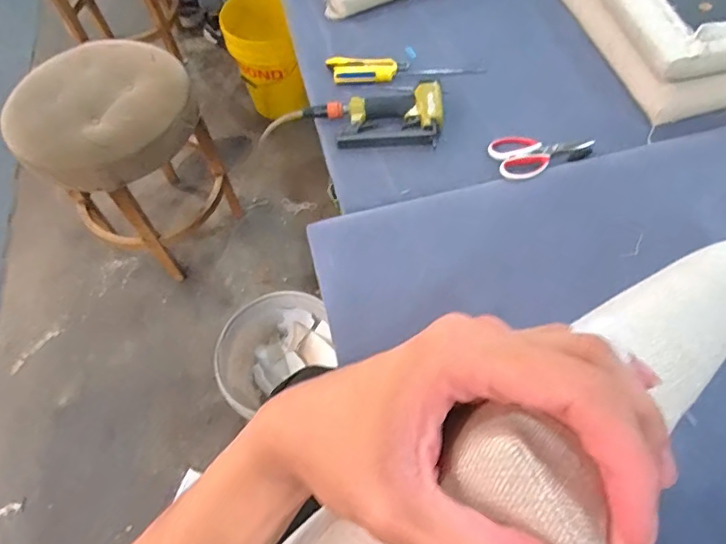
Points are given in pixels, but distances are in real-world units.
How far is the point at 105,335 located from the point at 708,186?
163.6 centimetres

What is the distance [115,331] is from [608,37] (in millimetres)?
1562

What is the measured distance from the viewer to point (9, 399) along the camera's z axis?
5.202 ft

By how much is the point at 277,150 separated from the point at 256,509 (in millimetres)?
1783

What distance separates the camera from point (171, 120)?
4.327 feet

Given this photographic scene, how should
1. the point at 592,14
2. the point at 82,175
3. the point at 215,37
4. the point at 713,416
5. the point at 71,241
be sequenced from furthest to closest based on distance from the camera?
the point at 215,37
the point at 71,241
the point at 82,175
the point at 592,14
the point at 713,416

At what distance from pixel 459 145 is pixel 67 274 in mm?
1404

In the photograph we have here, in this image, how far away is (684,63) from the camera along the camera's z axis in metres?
0.841

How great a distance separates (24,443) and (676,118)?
1.823 meters

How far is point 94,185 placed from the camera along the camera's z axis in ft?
4.245

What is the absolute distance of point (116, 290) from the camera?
173.4cm

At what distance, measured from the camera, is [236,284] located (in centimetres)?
176.9

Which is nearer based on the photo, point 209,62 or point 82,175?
point 82,175

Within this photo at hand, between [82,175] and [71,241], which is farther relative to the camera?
[71,241]

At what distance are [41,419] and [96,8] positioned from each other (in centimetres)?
160.4

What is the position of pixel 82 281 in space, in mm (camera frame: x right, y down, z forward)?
(-902, 31, 1742)

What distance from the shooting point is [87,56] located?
1388 millimetres

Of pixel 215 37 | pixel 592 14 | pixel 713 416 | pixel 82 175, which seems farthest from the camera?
pixel 215 37

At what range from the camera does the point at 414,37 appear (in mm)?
1084

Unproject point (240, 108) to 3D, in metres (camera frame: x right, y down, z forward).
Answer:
(-0.488, -0.657, 2.146)

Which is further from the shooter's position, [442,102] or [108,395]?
[108,395]

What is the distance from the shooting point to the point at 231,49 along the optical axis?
1.831m

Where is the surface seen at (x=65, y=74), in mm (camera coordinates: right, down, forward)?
(-737, -489, 1343)
